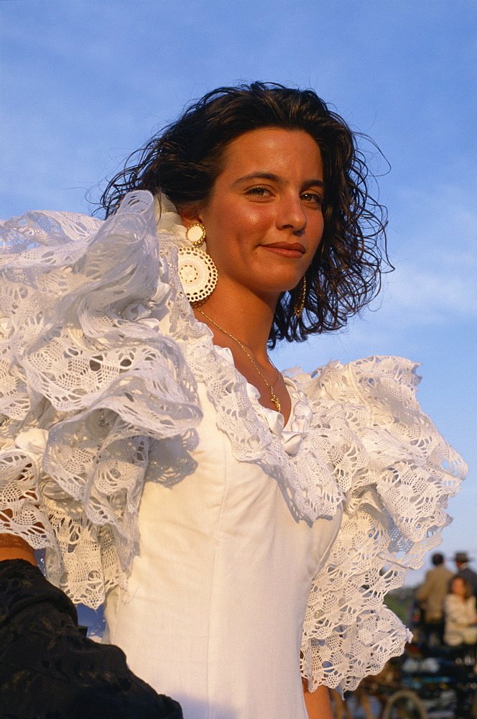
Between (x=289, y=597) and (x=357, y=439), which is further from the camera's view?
(x=357, y=439)

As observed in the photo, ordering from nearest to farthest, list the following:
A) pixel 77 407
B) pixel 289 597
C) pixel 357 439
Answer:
1. pixel 77 407
2. pixel 289 597
3. pixel 357 439

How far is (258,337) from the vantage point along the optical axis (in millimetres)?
2102

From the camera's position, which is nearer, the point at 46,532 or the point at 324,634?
the point at 46,532

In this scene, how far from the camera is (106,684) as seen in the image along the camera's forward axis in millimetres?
1053

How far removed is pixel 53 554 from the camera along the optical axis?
148cm

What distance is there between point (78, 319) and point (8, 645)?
548 mm

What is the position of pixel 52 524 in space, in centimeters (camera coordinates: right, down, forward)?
(-36, 32, 146)

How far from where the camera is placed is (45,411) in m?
1.36

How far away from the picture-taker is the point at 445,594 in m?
7.16

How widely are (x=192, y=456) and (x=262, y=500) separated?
0.59 ft

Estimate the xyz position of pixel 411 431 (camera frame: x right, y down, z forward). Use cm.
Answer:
(50, 21, 218)

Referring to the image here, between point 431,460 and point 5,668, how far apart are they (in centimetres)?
139

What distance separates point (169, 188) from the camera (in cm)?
207

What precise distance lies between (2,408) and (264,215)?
882mm

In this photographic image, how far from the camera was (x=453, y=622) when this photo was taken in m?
6.91

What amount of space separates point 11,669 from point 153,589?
0.44 m

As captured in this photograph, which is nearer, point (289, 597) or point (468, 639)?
point (289, 597)

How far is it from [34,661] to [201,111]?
5.06 ft

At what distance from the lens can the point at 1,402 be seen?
1.30 metres

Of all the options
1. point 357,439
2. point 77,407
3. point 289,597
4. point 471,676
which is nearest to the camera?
point 77,407

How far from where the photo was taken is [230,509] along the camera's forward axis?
1464 mm

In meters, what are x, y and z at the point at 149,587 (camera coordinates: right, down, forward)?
(-0.17, 0.44, 1.47)
